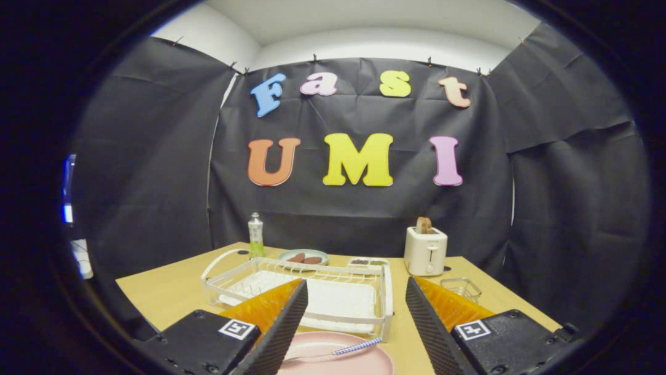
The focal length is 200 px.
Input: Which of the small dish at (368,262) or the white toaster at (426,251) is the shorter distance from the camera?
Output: I'd say the white toaster.
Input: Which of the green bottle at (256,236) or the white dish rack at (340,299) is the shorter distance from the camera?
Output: I'd say the white dish rack.
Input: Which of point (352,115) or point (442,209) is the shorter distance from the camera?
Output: I'd say point (442,209).
